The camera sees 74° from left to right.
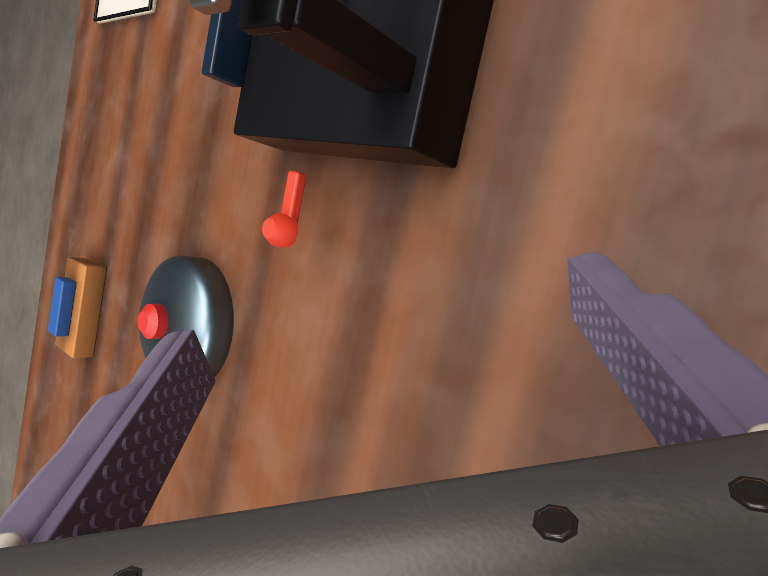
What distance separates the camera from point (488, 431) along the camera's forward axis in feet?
0.864

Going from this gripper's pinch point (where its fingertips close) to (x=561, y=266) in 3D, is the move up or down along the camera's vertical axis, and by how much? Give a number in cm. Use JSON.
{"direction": "up", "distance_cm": 2.1}

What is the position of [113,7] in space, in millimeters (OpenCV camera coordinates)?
(-292, -302, 547)

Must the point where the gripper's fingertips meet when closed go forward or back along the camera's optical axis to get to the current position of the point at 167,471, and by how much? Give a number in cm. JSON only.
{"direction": "back", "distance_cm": 2.7}

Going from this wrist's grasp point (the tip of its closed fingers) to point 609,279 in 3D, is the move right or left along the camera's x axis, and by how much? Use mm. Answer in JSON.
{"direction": "right", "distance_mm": 57}

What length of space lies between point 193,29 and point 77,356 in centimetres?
35.0

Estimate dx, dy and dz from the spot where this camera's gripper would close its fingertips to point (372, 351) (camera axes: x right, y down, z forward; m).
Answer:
(-0.006, 0.029, 0.161)

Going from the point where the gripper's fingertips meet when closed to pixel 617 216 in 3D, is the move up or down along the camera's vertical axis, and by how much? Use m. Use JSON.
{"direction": "up", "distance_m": 0.043}

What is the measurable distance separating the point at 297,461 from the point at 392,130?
0.752 ft

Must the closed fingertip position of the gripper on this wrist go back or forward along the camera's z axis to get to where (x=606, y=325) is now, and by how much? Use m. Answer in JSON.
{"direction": "back", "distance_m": 0.034}

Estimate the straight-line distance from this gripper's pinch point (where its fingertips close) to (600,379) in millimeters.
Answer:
130

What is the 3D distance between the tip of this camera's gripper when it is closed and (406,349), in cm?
14.8

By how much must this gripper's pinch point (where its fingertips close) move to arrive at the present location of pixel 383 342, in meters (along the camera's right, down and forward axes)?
(0.001, 0.023, 0.156)

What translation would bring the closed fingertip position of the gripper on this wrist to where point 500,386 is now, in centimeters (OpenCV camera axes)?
(6.1, 4.0, 10.8)

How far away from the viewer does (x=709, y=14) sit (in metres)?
0.211

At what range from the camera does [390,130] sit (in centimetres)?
25.4

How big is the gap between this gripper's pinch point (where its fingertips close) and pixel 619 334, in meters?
0.066

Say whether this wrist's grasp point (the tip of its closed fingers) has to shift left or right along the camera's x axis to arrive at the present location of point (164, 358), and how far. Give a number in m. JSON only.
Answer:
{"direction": "left", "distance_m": 0.059}

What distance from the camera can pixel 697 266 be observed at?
209 mm

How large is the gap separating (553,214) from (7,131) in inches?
166.93
